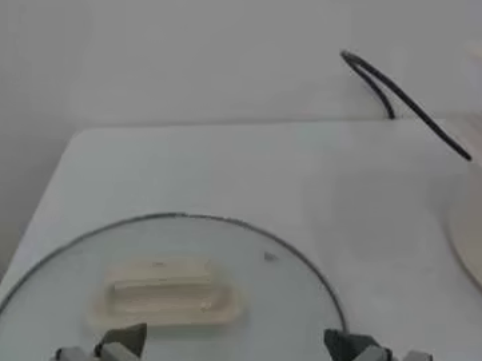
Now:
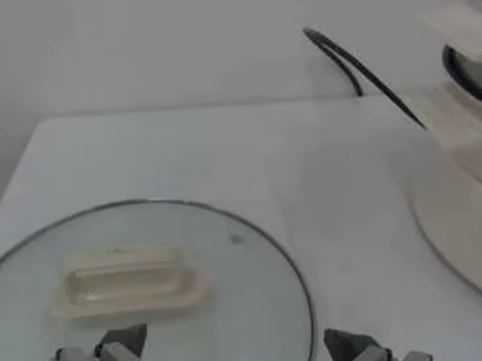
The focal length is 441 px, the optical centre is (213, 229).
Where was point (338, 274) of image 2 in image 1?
[372, 298]
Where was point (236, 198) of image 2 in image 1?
[270, 216]
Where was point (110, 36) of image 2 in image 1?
[150, 53]
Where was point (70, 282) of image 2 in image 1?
[108, 293]
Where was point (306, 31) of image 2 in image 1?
[344, 54]
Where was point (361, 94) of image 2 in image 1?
[393, 116]
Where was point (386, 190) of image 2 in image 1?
[421, 215]
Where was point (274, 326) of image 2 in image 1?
[307, 347]
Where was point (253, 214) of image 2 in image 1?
[286, 233]
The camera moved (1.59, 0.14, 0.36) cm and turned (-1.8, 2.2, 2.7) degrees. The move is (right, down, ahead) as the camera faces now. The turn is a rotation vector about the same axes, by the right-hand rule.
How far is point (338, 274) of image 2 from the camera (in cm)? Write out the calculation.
In image 1: (372, 298)
Lens distortion: small
With the camera's turn undone = (372, 298) rotated by (1.8, -2.2, -2.7) degrees = (355, 276)
Shift in x = 355 − 338 = 17 px
Pixels from centre = 355 − 213 = 142 px
Depth = (focal length × move right − pixels from centre × move ahead) ÷ shift = (441 × 1.59 − 142 × 0.36) ÷ 17 = (701.19 − 51.12) ÷ 17 = 650.07 ÷ 17 = 38.2 cm
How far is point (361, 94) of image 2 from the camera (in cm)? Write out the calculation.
In image 1: (393, 116)
Lens distortion: small
With the camera's turn undone = (393, 116) rotated by (1.8, -2.2, -2.7) degrees = (369, 95)
Shift in x = 369 − 361 = 8 px, too small to triangulate
Depth by eye ≈ 62.4 cm
